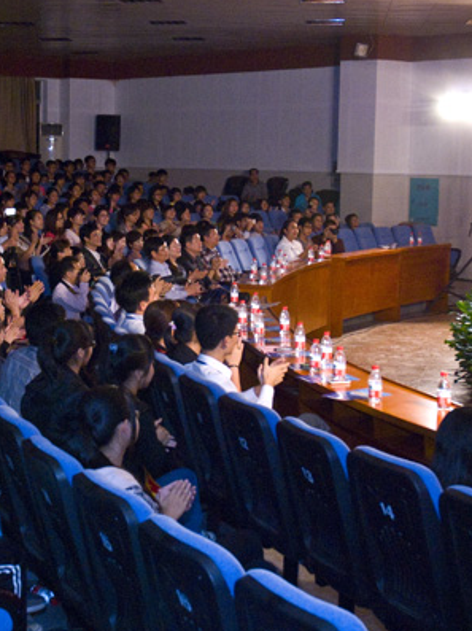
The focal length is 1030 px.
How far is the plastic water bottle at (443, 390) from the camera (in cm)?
482.4
